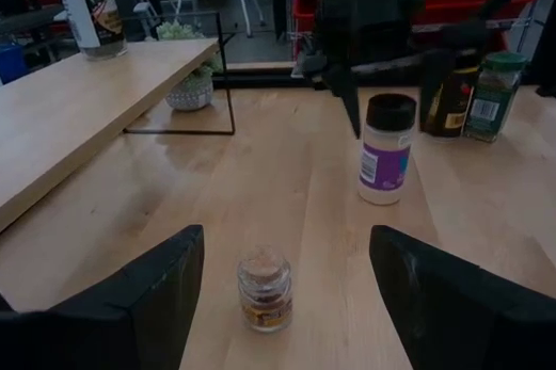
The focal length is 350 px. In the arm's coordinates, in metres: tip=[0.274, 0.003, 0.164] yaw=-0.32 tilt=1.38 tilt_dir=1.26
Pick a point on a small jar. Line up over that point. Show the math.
Small jar: at (391, 112)
Where the gripper would land: below the picture
Error right in the picture ≈ 0.114 m
Error up in the picture ≈ 0.228 m
Picture right, in the arm's axes = (cos(yaw), sin(yaw)) = (cos(-0.32), sin(-0.32)) = (0.949, -0.315)
Picture up, in the arm's axes = (-sin(yaw), cos(yaw)) = (0.315, 0.949)
Move = error right × picture right + error up × picture up = 0.114 × (0.949, -0.315) + 0.228 × (0.315, 0.949) = (0.180, 0.180) m
Goal = tip + move = (0.274, 0.003) + (0.180, 0.180) = (0.454, 0.183) m
Length of the move = √(0.180² + 0.180²) = 0.255 m
Lined up before moving (within 0.02 m)? 0.255 ≥ 0.02, so no
